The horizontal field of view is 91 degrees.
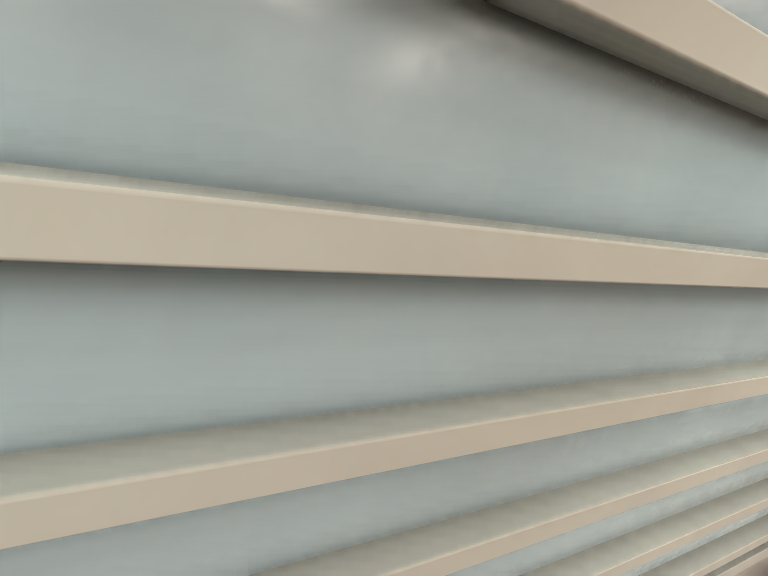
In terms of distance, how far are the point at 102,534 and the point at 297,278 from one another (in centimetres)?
14.9

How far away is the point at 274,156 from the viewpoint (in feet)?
0.469

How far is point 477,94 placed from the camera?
16.5 centimetres

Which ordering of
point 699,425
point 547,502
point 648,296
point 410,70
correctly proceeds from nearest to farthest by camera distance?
1. point 410,70
2. point 648,296
3. point 547,502
4. point 699,425

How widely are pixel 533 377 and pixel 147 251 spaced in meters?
0.232

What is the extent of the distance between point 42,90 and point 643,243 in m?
0.268

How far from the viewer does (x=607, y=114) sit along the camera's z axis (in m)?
0.196

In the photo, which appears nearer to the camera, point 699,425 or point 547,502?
point 547,502

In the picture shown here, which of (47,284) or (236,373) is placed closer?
(47,284)

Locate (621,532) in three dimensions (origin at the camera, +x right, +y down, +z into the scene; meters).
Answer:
(0.262, 0.270, 0.421)

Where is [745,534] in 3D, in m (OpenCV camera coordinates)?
(0.567, 0.387, 0.598)

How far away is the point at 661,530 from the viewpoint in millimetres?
439

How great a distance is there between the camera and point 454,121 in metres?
0.165

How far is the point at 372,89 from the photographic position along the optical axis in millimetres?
147

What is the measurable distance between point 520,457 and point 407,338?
0.522 feet

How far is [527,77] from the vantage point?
17.1cm

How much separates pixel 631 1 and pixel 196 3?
16.1 cm

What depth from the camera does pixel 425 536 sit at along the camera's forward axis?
262 mm

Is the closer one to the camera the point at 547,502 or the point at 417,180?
the point at 417,180

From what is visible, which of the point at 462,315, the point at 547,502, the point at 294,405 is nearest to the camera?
the point at 294,405

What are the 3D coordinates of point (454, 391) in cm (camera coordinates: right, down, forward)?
(4.3, 6.2, 23.0)

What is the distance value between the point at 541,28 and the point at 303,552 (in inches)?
11.98

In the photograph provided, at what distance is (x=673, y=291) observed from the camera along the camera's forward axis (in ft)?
0.923
